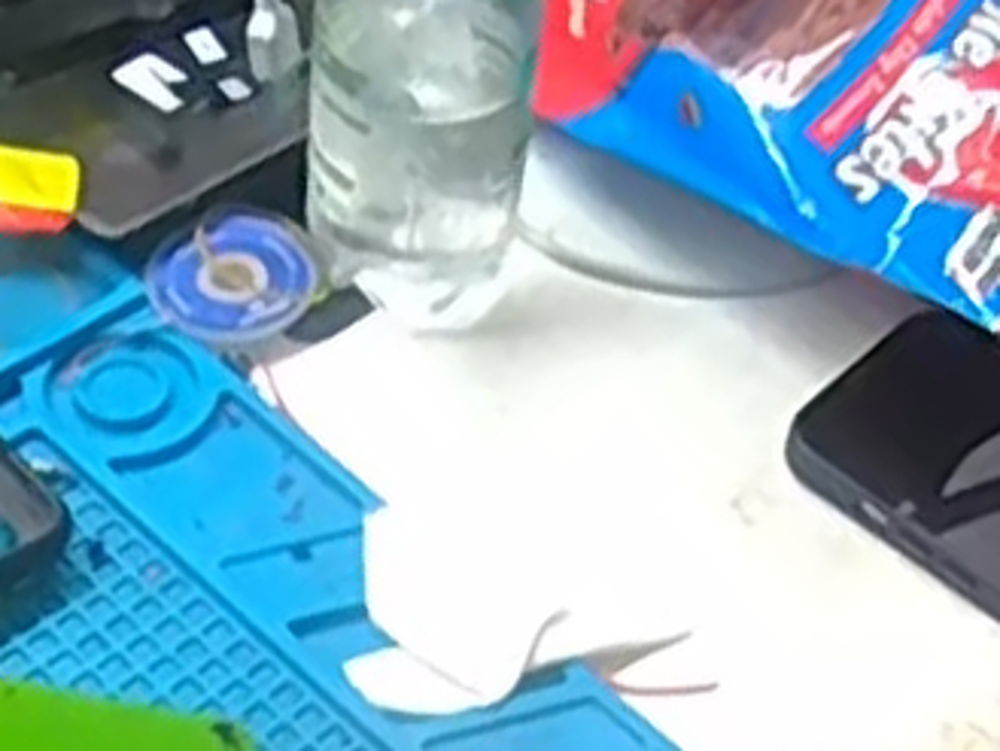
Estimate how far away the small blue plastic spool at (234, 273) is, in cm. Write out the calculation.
Endpoints: (145, 280), (324, 280)
True span ~ 4.9 cm
Apparent span = 324 - 145 = 179 px
Focal length ~ 1910 px
Depth = focal length * true span / apparent span = 1910 * 4.9 / 179 = 52.3 cm
